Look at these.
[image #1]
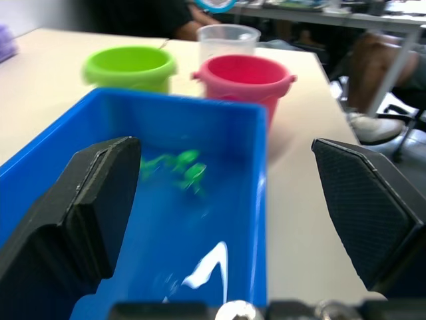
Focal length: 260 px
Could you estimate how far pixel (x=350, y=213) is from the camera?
~3.0 inches
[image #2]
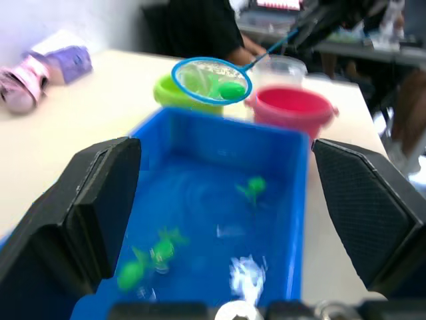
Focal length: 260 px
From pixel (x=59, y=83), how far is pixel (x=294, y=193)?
~24.2 inches
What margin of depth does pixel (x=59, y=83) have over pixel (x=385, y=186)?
~21.6 inches
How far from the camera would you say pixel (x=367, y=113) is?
~21.5 inches
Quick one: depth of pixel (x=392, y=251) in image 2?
~2.4 inches
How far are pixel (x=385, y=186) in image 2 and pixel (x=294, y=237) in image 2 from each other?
~5.6 inches
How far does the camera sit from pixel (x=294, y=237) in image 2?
~7.6 inches
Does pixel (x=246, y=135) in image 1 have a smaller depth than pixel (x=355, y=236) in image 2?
No
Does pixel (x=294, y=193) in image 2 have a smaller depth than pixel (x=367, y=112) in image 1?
Yes
